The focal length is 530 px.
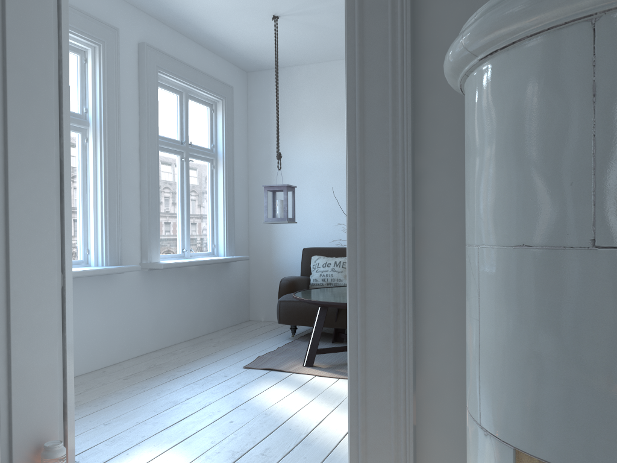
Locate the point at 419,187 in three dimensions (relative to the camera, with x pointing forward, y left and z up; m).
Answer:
(1.40, -0.29, 0.14)

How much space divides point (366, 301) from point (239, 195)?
4611 millimetres

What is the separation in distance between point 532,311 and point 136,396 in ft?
9.56

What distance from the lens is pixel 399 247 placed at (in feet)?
4.50

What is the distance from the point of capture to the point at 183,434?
2.60 metres

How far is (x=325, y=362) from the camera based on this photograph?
4048 mm

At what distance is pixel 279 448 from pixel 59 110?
1.74 m

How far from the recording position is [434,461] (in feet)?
4.60

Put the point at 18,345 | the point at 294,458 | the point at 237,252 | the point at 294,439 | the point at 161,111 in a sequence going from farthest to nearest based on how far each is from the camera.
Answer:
the point at 237,252 > the point at 161,111 > the point at 294,439 > the point at 294,458 > the point at 18,345

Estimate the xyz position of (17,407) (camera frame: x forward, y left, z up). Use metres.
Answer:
(1.97, 1.07, -0.61)

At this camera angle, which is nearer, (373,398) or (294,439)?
(373,398)

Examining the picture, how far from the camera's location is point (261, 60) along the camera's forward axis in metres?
5.65

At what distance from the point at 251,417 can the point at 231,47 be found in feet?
12.3

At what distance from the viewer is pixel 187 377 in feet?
12.0

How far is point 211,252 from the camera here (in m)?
5.45

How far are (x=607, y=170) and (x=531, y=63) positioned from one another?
0.20 metres

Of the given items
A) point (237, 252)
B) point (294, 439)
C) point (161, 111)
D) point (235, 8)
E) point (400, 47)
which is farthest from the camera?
point (237, 252)

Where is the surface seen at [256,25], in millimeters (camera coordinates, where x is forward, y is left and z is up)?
(4705, 454, 1899)

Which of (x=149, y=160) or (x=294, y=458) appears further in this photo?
(x=149, y=160)

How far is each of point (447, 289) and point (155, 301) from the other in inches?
140

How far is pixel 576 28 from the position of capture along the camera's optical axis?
74 centimetres

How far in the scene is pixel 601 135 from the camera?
72 centimetres
